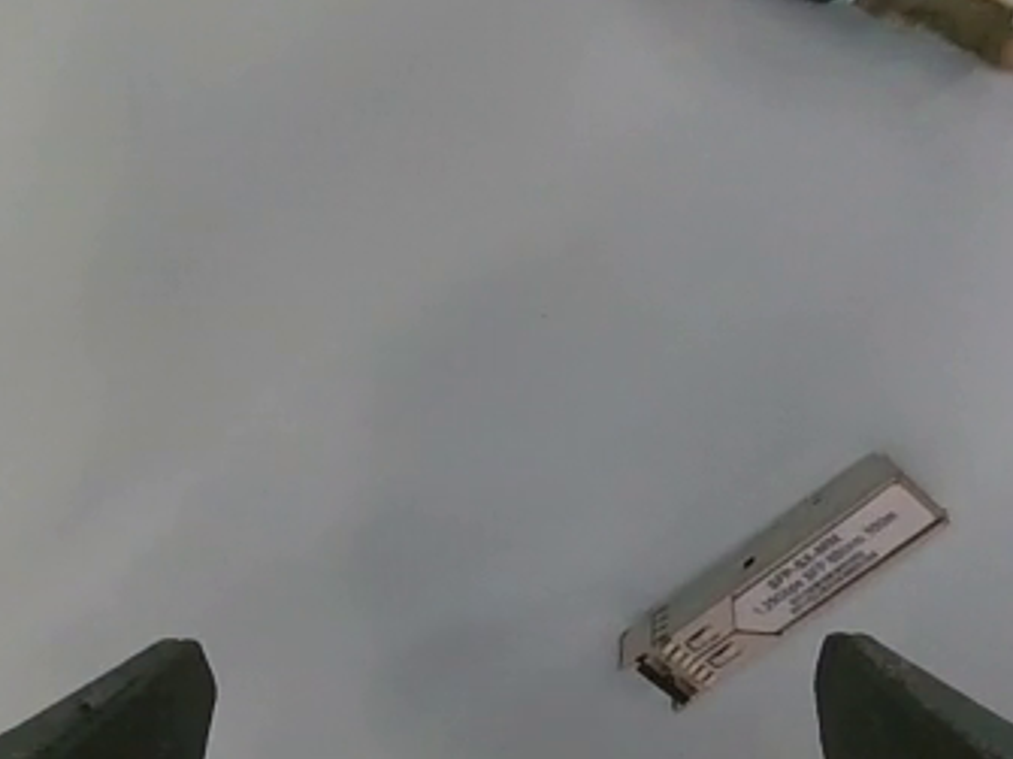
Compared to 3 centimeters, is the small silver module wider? no
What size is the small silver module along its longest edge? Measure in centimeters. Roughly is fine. 5
